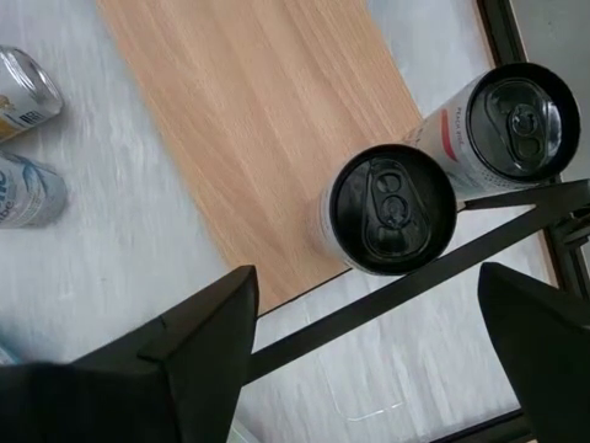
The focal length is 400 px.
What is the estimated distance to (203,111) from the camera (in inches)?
12.46

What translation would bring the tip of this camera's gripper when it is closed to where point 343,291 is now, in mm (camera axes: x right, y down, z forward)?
(24, 43, 247)

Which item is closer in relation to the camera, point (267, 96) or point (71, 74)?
point (267, 96)

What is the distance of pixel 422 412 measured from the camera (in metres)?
0.354

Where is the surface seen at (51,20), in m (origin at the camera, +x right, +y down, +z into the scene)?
(-0.209, -0.173, 0.360)

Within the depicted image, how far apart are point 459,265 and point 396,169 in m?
0.058

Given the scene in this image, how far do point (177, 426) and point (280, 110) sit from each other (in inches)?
11.10

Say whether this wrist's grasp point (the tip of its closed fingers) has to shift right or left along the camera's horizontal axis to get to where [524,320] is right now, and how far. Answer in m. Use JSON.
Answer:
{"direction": "right", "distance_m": 0.029}

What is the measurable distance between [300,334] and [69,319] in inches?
9.92

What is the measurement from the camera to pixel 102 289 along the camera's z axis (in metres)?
0.351

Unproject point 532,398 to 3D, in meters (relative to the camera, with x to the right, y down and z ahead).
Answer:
(0.050, 0.037, 0.079)

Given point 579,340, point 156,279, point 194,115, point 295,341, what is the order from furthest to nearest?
point 156,279, point 194,115, point 295,341, point 579,340

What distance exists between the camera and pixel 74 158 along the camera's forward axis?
14.00 inches

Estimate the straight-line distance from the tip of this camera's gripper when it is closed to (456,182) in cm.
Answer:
10.9

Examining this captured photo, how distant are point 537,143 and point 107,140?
0.330 metres

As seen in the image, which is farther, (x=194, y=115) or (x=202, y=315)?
(x=194, y=115)

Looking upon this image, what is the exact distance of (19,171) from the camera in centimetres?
29.0

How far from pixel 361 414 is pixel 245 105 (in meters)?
0.283

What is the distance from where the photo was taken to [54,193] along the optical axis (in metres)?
0.334

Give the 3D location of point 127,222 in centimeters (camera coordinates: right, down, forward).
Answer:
(-14.3, 0.1, 35.4)

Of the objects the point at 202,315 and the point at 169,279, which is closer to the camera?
the point at 202,315

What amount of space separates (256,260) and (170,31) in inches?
7.49

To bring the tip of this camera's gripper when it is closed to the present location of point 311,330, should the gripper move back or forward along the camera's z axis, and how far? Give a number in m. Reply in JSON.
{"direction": "forward", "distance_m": 0.077}

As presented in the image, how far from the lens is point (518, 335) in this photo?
0.084m

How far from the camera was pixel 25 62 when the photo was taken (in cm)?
31.5

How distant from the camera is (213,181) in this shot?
0.314 m

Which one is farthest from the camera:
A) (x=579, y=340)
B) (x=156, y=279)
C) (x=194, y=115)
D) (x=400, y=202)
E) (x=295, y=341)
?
(x=156, y=279)
